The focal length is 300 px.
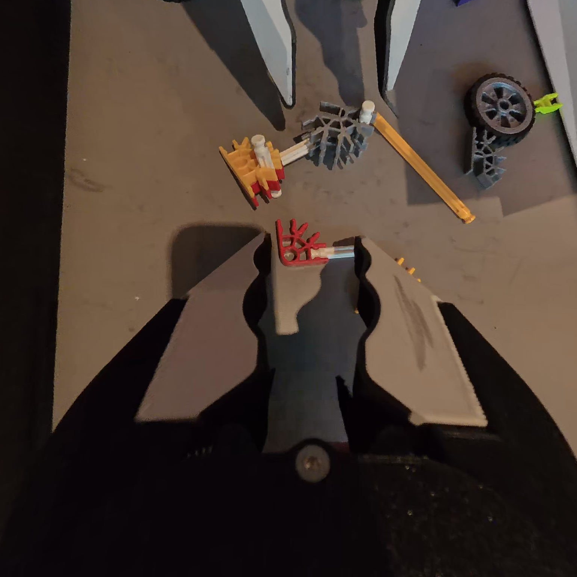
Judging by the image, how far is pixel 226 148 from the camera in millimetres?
160

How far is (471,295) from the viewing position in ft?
0.52

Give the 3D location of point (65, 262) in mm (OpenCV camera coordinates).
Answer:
(-101, -13, 148)

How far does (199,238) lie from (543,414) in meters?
0.14

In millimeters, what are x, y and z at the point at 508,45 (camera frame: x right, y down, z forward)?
(148, -165, 180)

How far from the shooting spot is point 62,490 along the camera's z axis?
0.06 m

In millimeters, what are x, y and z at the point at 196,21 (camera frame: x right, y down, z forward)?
(-51, -152, 167)

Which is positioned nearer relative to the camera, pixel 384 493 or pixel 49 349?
pixel 384 493

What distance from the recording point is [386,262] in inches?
4.33

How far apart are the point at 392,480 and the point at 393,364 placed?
28 millimetres

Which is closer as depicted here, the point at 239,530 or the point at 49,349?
the point at 239,530

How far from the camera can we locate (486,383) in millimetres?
67

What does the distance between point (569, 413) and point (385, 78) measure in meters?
0.20

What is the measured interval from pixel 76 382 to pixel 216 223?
0.304ft

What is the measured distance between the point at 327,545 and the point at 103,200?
0.537ft

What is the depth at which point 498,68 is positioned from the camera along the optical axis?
178mm

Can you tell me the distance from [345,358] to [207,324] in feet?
0.28

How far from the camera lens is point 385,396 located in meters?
0.07

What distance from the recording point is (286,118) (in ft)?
0.54

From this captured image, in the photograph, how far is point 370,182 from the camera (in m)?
0.16
